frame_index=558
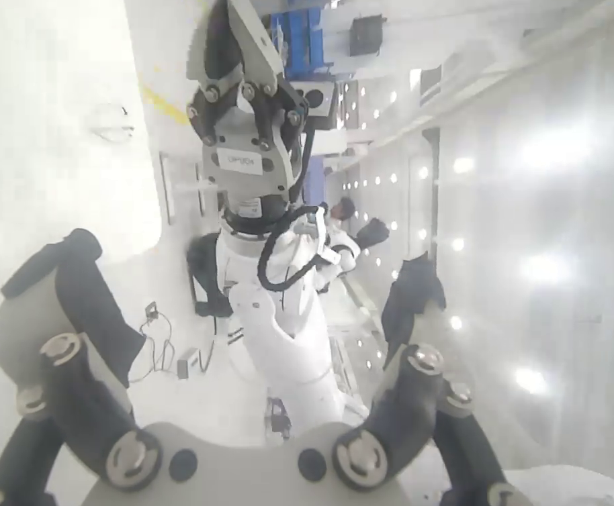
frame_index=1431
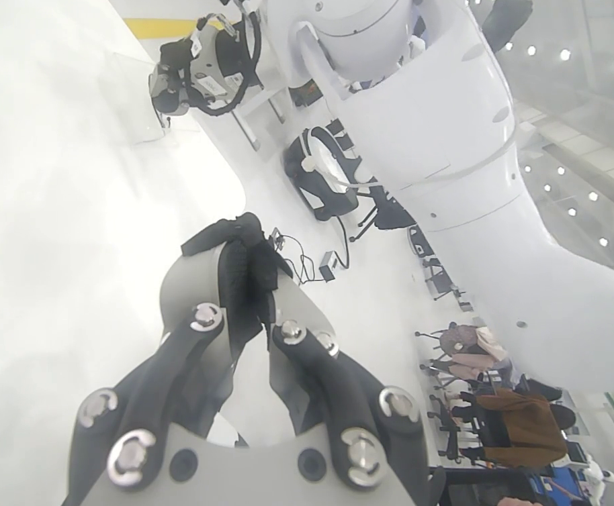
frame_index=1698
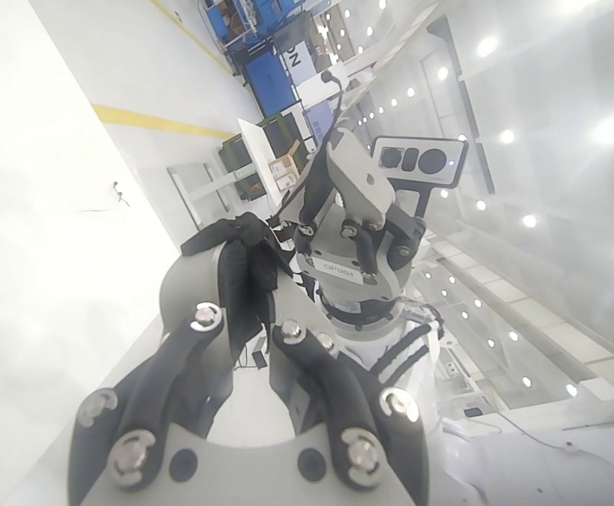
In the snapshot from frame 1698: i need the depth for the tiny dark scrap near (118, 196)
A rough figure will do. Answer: 0.4 m
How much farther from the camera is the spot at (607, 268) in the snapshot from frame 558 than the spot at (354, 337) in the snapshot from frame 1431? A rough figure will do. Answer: 2.0 m
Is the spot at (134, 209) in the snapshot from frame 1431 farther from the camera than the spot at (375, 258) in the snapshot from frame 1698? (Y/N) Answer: Y
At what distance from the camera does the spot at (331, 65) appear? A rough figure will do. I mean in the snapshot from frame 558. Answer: 5.8 m
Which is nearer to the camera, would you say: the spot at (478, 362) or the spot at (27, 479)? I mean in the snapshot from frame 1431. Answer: the spot at (27, 479)
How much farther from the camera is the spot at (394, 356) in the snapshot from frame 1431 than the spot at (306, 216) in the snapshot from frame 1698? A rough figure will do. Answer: 2.8 m
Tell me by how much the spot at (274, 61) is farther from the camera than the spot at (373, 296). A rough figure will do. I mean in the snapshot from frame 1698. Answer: 4.9 m
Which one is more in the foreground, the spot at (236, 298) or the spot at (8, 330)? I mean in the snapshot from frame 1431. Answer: the spot at (236, 298)
